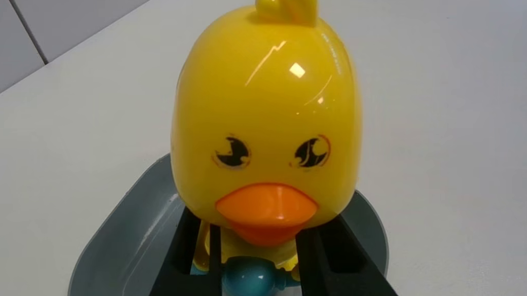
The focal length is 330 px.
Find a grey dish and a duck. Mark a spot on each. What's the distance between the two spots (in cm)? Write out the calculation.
Grey dish: pixel (120, 261), depth: about 17.4 cm
Duck: pixel (266, 121), depth: about 7.4 cm
Gap across the image: about 8.5 cm
Depth gap = 17.4 - 7.4 = 10.0 cm
Distance = sqrt(gap across the image^2 + depth gap^2) = sqrt(8.5^2 + 10.0^2) = 13.1 cm
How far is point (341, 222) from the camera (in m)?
0.101
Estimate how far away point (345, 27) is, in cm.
31.9
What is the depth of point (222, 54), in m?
0.076
